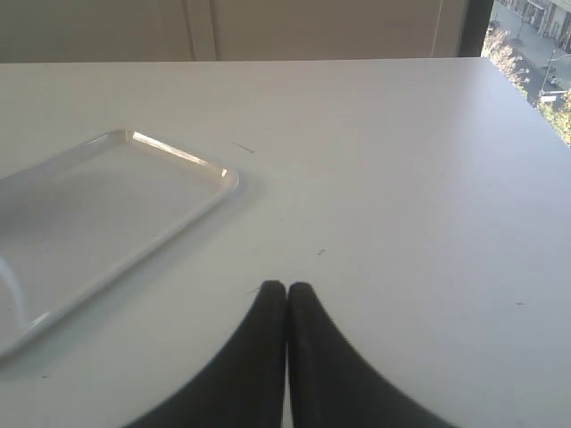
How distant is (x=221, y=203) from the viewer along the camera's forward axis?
395 millimetres

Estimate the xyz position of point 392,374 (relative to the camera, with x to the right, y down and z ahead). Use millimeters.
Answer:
(61, 101, 253)

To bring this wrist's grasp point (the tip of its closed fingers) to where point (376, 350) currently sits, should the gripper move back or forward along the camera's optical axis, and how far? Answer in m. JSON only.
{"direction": "forward", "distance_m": 0.145}

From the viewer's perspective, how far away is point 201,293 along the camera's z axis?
0.310 meters

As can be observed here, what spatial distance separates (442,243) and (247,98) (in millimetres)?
339

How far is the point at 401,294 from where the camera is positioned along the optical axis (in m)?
0.299

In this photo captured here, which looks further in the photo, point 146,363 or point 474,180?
point 474,180

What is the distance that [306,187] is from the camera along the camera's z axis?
407mm

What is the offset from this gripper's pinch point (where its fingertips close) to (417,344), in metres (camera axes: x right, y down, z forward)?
(0.081, 0.057, 0.147)

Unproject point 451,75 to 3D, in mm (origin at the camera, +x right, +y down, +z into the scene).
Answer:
(225, -165, 599)

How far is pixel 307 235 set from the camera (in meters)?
0.353

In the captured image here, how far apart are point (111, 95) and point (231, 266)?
0.396m

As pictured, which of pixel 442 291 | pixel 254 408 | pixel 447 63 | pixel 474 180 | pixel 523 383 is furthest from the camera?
pixel 447 63

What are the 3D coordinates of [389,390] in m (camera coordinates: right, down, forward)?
(0.017, 0.031, 0.071)

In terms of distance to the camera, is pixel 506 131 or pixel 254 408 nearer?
pixel 254 408

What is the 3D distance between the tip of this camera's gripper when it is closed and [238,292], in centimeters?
19.4

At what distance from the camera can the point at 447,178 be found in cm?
40.6

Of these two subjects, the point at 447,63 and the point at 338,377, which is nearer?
the point at 338,377

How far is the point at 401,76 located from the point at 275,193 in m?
0.314

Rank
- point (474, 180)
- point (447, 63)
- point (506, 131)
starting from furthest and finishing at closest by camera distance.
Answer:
point (447, 63) → point (506, 131) → point (474, 180)

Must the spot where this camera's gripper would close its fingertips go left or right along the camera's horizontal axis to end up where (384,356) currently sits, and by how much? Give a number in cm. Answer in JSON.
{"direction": "right", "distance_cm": 5.9}

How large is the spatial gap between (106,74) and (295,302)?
67.7 centimetres

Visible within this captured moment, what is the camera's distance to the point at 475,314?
0.283m

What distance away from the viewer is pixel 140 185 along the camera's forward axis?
1.401 feet

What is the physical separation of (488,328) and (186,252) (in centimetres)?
21.9

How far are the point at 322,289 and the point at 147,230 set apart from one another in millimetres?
159

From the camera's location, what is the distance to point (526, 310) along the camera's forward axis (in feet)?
0.926
